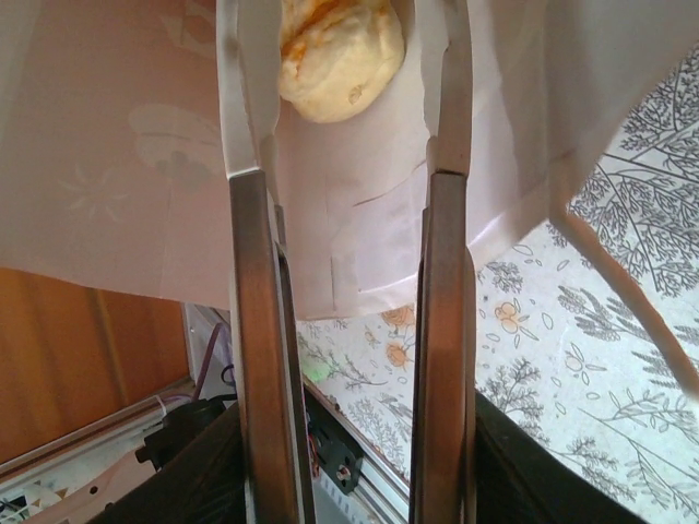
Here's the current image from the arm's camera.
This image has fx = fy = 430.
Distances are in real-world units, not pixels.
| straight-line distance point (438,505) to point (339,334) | 30.0 cm |
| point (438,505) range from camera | 7.0 cm |
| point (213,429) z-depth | 7.2 cm |
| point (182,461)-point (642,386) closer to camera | Point (182,461) |
